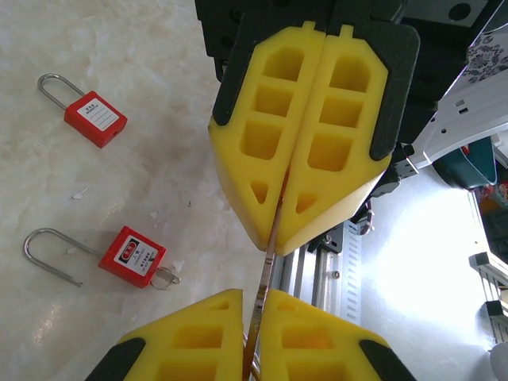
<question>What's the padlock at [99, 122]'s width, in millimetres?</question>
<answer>40 millimetres</answer>
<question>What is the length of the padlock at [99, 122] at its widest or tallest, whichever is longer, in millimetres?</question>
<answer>95 millimetres</answer>
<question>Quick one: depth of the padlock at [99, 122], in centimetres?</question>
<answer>30.9 centimetres</answer>
